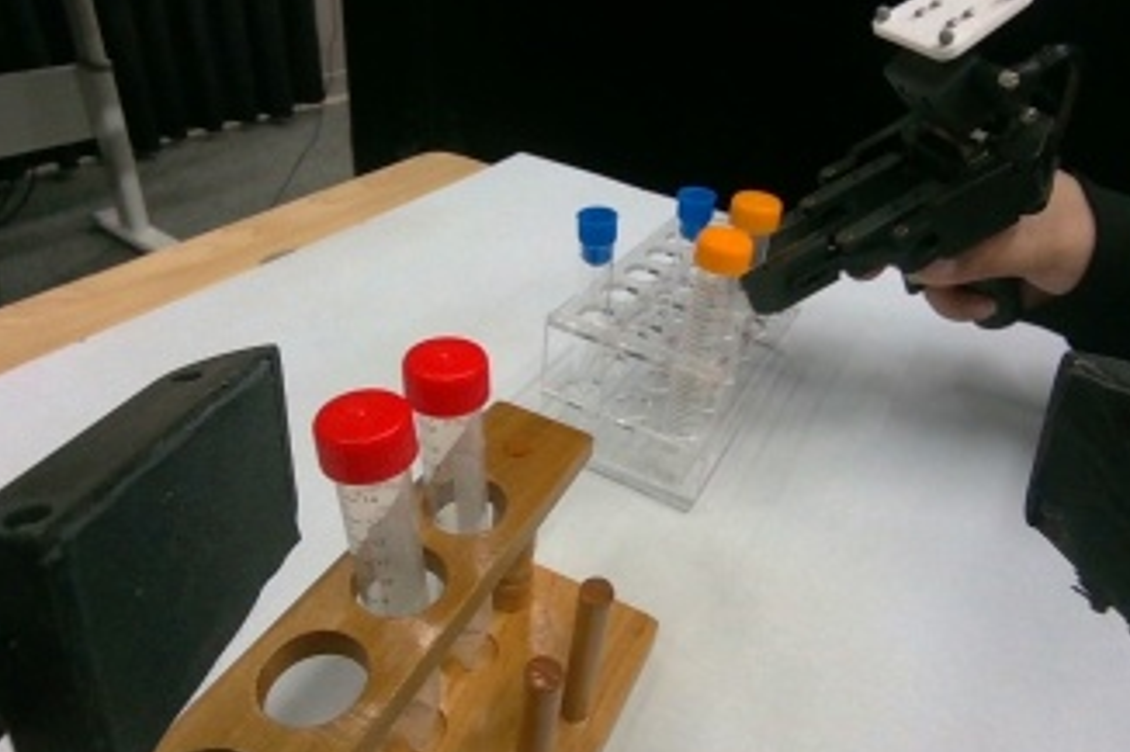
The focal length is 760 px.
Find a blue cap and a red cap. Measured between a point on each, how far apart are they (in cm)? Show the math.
Blue cap: pixel (597, 216), depth ≈ 29.9 cm
Red cap: pixel (365, 421), depth ≈ 15.9 cm
Offset in the image plane ≈ 8.4 cm
Depth offset = 29.9 - 15.9 = 14.0 cm
Total distance = √(offset in the image plane² + depth offset²) = √(8.4² + 14.0²) = 16.3 cm
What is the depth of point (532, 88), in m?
1.317
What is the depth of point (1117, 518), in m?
0.075
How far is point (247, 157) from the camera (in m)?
2.223
